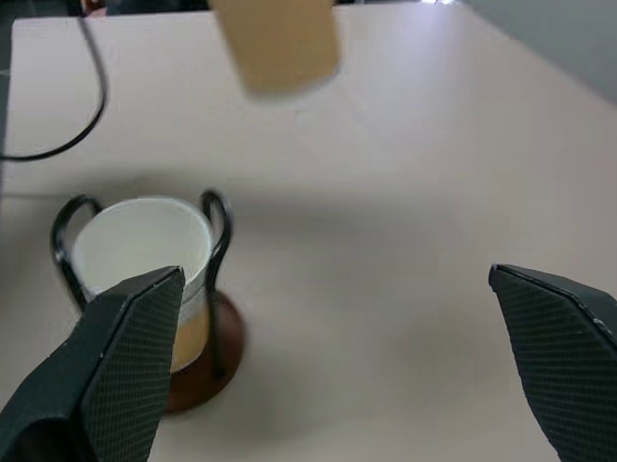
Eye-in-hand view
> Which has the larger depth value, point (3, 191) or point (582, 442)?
point (3, 191)
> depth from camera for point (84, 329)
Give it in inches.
2.7 inches
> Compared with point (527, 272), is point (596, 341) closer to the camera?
yes
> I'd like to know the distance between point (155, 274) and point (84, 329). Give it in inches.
1.1 inches
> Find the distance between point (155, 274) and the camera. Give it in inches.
3.7 inches
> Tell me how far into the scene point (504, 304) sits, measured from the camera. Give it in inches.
3.9 inches
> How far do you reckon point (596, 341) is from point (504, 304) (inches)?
1.2 inches
